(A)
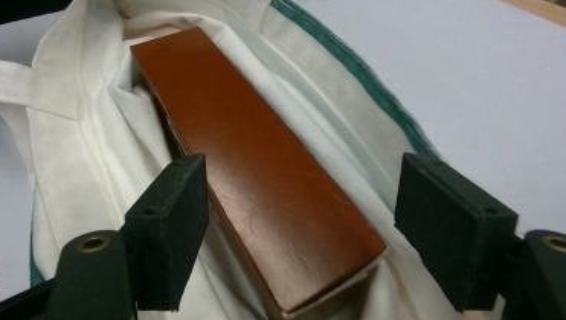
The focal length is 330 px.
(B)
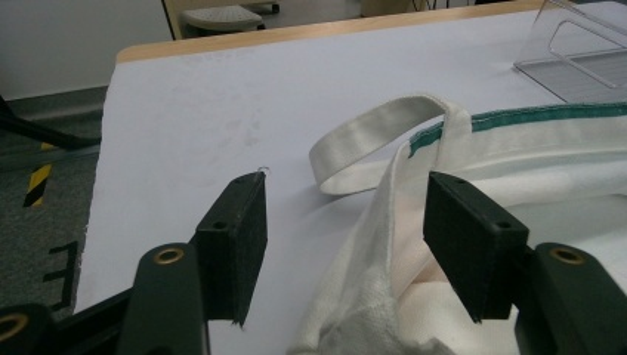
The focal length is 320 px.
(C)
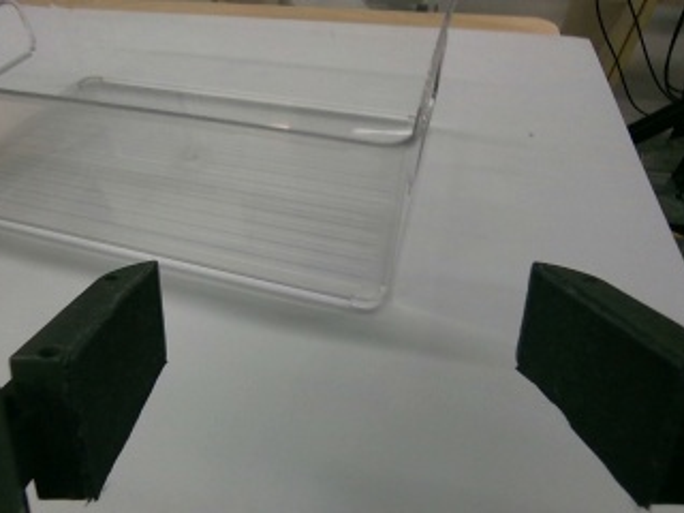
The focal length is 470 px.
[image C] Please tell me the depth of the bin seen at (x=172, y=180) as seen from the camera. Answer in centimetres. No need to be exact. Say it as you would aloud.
Eighteen centimetres
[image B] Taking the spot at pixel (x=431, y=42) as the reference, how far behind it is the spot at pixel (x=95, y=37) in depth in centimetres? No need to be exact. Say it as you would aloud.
Seventy-six centimetres
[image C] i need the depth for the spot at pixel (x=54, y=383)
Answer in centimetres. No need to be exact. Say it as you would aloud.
Six centimetres
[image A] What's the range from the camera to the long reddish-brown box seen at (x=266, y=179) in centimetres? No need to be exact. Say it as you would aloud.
Fifteen centimetres
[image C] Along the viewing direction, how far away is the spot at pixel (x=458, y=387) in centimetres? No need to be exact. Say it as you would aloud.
Seventeen centimetres
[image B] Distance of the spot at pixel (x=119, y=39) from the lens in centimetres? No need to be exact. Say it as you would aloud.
One hundred twenty centimetres
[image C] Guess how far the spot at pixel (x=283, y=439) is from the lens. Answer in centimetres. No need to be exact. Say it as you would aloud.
Fifteen centimetres
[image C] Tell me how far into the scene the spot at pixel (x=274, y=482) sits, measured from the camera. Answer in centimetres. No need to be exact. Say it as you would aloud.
Fourteen centimetres
